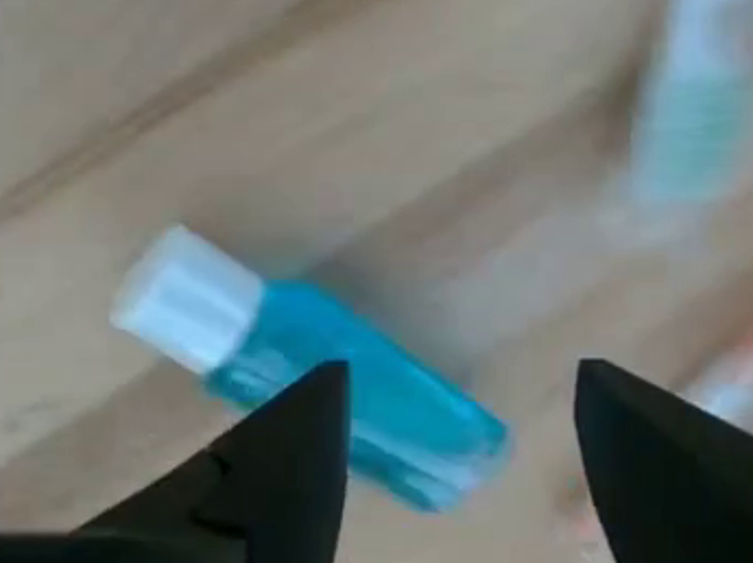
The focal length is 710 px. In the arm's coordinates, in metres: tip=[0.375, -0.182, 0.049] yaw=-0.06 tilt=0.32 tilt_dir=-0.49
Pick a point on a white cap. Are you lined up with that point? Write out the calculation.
White cap: pixel (193, 293)
Where the gripper would land: (376, 250)
Offset right in the picture ≈ -0.038 m
Offset up in the picture ≈ 0.003 m
Picture right, in the arm's axes = (cos(yaw), sin(yaw)) = (cos(-0.06), sin(-0.06)) = (0.998, -0.060)
Picture up, in the arm's axes = (-sin(yaw), cos(yaw)) = (0.060, 0.998)
Move = offset right × picture right + offset up × picture up = -0.038 × (0.998, -0.060) + 0.003 × (0.060, 0.998) = (-0.038, 0.005) m
Target = tip + move = (0.375, -0.182) + (-0.038, 0.005) = (0.337, -0.177) m
Distance to move = √((-0.038)² + 0.005²) = 0.038 m
Lined up (within 0.02 m)? 0.038 ≥ 0.02, so no
